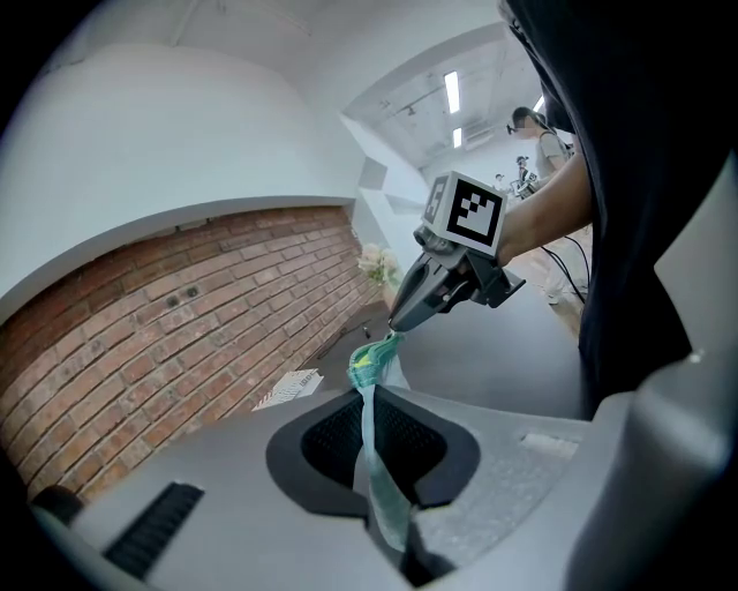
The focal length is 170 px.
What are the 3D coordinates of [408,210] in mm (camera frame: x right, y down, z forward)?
(654, -1390, 2585)

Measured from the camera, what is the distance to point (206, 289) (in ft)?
1.56

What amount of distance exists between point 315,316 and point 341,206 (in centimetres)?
87.7

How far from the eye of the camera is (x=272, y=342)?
61.5 cm

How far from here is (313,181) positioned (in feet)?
2.73

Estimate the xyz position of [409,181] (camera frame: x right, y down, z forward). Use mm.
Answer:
(761, -2096, 2780)

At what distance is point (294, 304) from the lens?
2.421 feet

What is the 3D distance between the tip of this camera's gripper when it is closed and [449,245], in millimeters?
143

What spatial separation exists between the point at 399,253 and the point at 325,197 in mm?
652

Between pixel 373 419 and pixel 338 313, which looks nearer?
pixel 373 419

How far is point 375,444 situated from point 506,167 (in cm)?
545.4

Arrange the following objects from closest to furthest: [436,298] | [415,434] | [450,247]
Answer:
[415,434] < [450,247] < [436,298]

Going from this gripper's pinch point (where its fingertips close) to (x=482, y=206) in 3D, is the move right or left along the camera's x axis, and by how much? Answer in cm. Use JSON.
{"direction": "right", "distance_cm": 9.9}

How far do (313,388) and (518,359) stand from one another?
0.51 meters

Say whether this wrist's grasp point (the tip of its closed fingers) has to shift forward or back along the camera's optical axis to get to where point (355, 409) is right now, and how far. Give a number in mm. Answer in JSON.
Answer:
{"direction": "back", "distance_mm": 18}

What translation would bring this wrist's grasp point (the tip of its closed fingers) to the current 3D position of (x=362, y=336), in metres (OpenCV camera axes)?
(-0.028, 0.101, 0.574)

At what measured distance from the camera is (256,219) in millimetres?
678

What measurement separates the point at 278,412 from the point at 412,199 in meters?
2.83

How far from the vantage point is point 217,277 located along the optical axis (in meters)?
0.51

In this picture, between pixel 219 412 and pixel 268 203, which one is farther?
pixel 268 203

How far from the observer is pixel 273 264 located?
0.71 metres

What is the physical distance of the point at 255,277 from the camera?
0.63m

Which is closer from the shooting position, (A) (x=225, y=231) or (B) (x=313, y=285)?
(A) (x=225, y=231)

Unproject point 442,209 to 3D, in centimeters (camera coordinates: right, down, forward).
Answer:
(6.8, -8.0, 14.2)

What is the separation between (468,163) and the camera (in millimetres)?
3369

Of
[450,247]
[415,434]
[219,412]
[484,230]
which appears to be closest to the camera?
[415,434]

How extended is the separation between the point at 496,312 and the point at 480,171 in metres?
4.95
